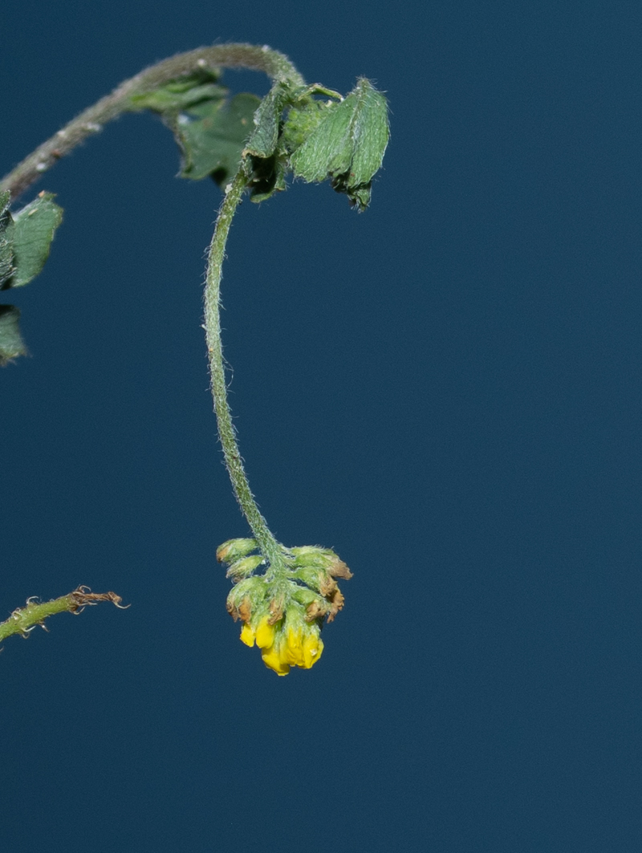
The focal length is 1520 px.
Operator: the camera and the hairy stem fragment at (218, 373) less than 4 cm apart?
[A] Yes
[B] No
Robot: B
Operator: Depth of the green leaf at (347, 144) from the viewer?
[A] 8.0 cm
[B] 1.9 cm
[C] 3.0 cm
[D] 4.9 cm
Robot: A
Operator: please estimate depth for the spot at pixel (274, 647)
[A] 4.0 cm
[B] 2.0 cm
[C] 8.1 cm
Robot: C
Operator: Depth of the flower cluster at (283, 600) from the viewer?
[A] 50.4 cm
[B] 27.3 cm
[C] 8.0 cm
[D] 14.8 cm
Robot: C
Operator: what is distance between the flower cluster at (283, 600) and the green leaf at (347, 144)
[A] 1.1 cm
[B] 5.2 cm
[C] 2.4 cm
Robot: C
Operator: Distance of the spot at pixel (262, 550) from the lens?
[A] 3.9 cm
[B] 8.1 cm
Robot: B
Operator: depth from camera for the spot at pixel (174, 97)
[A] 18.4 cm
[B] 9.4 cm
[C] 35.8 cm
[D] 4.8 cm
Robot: B
